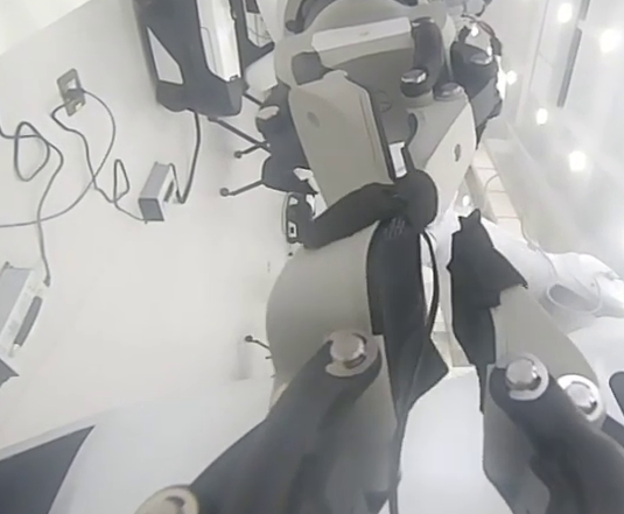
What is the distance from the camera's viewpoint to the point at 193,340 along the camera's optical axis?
9.997 feet

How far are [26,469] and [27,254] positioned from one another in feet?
3.88

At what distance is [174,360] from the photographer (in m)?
2.81

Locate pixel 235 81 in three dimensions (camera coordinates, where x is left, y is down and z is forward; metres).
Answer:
(0.303, -0.807, 2.532)

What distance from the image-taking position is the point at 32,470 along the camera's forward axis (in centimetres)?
64.9

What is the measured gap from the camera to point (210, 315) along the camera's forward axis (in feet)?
10.90

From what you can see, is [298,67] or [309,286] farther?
[298,67]

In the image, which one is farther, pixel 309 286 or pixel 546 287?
pixel 546 287

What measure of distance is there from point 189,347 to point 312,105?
115.96 inches

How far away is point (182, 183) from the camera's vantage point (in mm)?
2852

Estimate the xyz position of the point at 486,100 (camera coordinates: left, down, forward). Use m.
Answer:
(-0.062, -0.055, 0.172)

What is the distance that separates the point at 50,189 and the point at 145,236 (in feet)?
2.19

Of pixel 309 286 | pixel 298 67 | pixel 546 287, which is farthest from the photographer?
pixel 546 287

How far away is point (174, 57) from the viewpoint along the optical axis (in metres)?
2.38

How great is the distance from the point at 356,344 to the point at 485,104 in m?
0.12

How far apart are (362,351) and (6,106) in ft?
5.70

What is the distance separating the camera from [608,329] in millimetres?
480

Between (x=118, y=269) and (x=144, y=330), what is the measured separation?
34.2 centimetres

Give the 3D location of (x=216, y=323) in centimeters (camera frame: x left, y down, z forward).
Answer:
(50.8, 39.7, 345.0)

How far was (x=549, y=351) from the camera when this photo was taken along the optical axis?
9.5 cm

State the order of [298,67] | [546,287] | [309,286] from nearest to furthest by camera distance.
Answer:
[309,286], [298,67], [546,287]

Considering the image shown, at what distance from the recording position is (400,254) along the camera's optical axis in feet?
0.41
